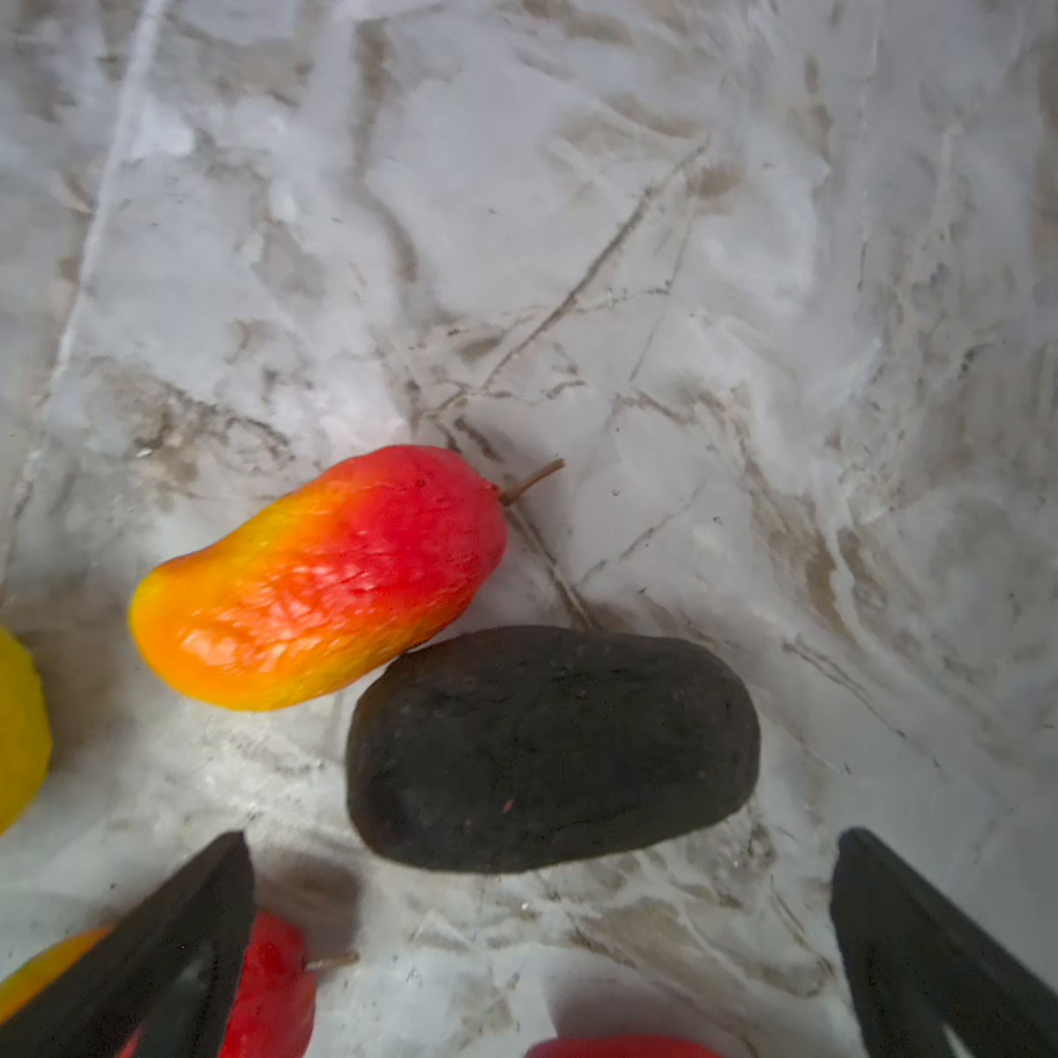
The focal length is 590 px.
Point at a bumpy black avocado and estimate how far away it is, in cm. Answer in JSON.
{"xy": [537, 747], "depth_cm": 12.4}
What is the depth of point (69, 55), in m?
0.163
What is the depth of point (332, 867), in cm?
16.0
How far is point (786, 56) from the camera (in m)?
0.168
